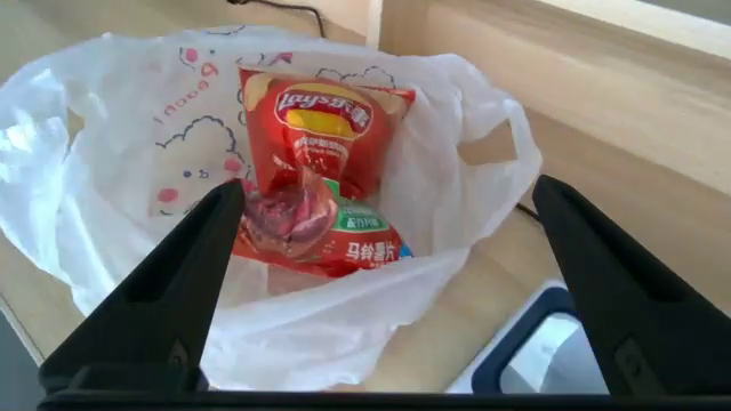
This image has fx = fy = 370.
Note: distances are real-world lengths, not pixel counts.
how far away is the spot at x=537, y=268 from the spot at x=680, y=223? approximately 196 mm
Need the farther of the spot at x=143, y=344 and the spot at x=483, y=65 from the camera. the spot at x=483, y=65
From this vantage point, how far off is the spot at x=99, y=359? approximately 61 mm
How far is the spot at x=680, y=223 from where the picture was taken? approximately 388 mm
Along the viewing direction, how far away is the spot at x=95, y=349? approximately 62 mm
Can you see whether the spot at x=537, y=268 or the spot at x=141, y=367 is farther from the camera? the spot at x=537, y=268
